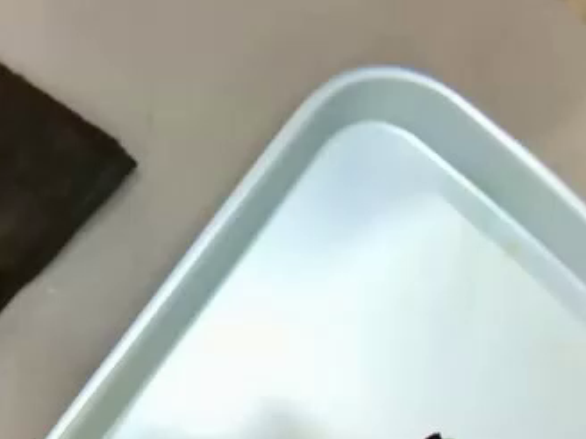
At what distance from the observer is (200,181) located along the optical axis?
0.262 meters

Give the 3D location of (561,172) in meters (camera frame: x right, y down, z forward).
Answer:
(0.135, -0.025, 0.309)

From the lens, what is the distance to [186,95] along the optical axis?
0.269 metres

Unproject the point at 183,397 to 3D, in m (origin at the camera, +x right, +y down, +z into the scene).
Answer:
(-0.041, 0.067, 0.238)

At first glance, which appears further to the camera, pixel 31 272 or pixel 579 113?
pixel 579 113

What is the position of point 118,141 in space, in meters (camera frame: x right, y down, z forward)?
(-0.070, -0.032, 0.256)

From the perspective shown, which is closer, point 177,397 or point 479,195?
point 177,397

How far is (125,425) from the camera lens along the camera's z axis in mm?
230

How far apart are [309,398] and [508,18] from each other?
22.0cm

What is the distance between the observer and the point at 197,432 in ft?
0.775

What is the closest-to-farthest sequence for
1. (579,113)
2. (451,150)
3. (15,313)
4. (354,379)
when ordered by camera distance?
(15,313)
(354,379)
(451,150)
(579,113)

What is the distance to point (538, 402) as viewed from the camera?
0.276 m

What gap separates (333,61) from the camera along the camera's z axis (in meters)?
0.290

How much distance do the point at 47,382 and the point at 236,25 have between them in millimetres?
172

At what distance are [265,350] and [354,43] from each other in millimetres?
145

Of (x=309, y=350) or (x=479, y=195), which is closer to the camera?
(x=309, y=350)

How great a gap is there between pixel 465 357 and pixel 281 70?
148 millimetres

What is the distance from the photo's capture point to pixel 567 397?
28.1cm

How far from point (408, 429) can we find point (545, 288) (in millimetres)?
95

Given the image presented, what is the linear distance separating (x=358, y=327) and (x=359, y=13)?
0.481 feet

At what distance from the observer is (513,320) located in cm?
28.2

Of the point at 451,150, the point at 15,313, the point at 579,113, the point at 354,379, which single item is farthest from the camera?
the point at 579,113

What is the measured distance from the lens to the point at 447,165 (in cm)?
29.0
